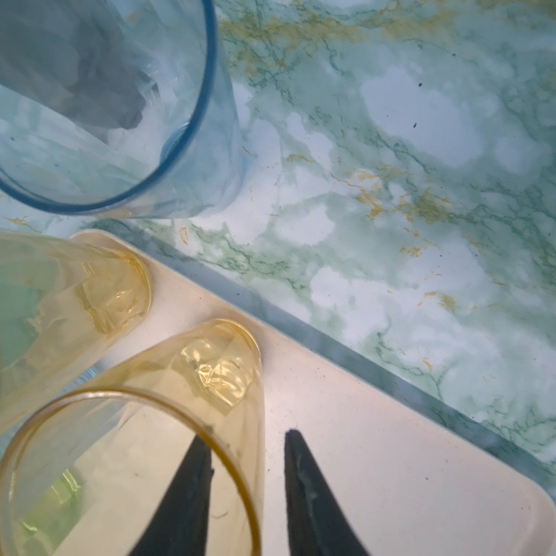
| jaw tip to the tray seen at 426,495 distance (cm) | 20.2 |
